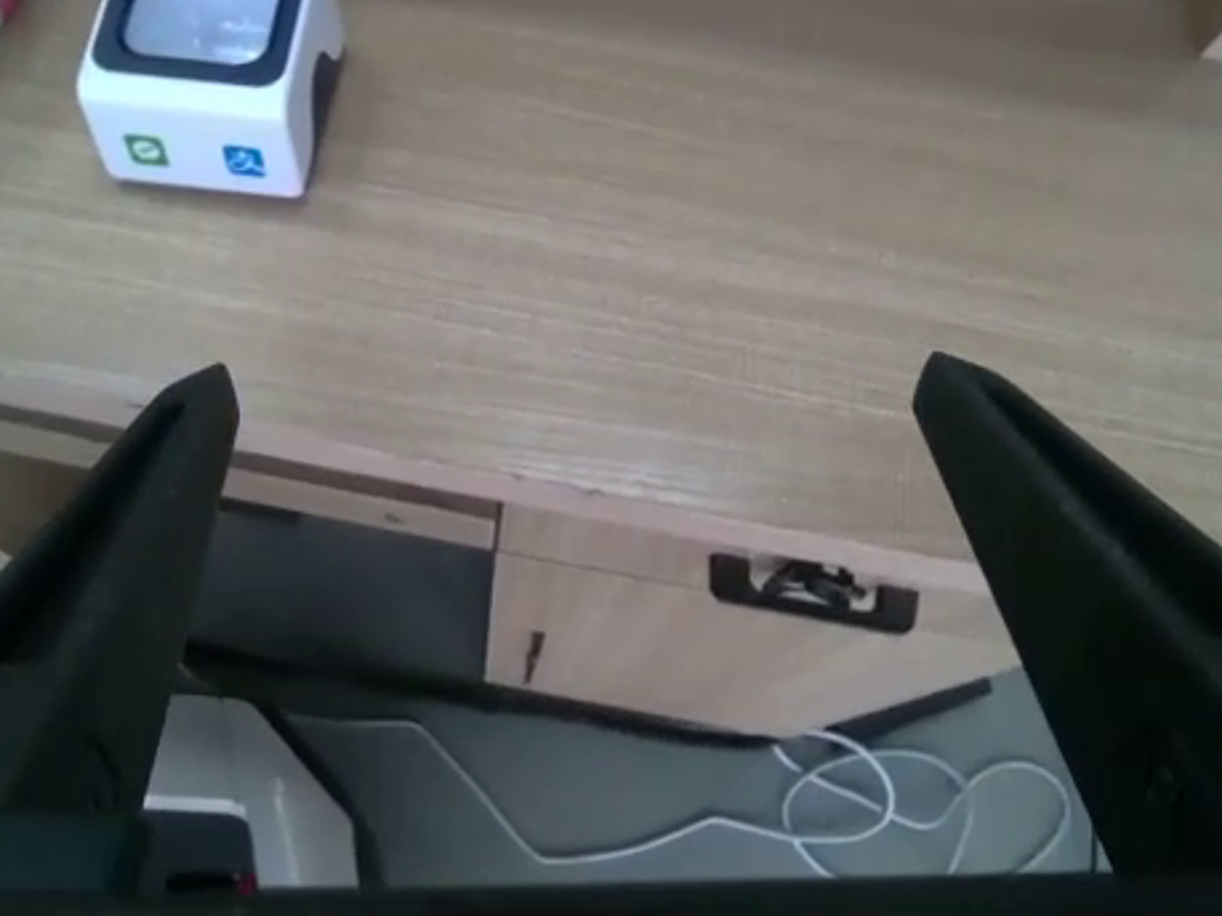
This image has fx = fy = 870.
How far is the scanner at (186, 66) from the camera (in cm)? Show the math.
Physical size: about 11.4 cm
Edges: (85, 56), (337, 81)
Apparent size = sqrt((337 - 85)^2 + (81 - 56)^2) = 253 px
Distance = focal length * physical size / apparent size = 870 * 11.4 / 253 = 39.2 cm
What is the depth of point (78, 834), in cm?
6.2
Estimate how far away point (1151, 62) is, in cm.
51.3
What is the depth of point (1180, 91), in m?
0.505
